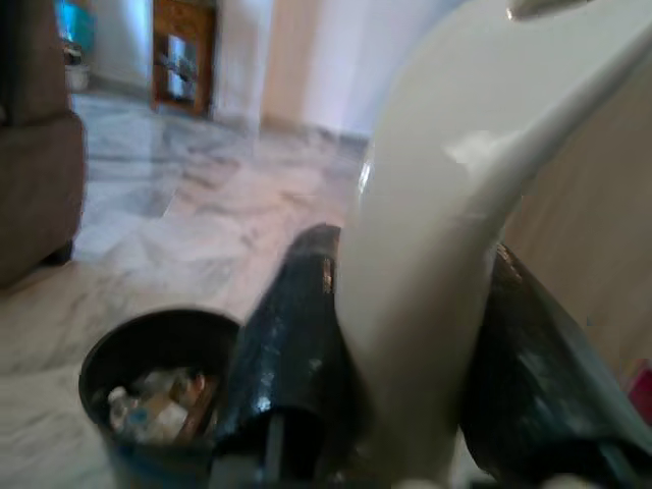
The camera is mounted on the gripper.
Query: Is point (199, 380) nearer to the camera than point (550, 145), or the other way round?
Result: Point (550, 145)
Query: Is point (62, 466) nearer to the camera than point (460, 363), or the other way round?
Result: Point (460, 363)
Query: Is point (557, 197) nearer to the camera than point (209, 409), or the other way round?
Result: Point (209, 409)
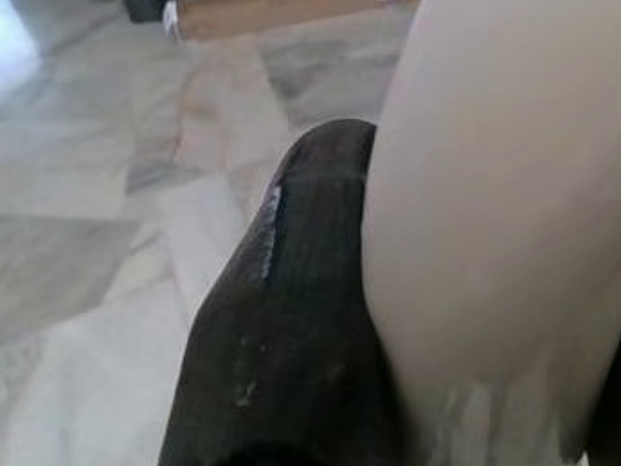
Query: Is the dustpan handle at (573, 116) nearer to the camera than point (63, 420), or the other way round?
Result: The dustpan handle at (573, 116)
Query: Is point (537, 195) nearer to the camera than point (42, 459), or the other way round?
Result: Point (537, 195)
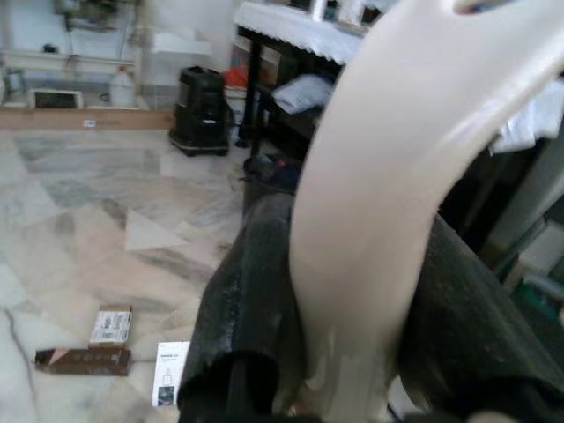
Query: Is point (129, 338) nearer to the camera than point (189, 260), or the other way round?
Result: Point (129, 338)
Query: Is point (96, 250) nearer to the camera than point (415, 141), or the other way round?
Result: Point (415, 141)
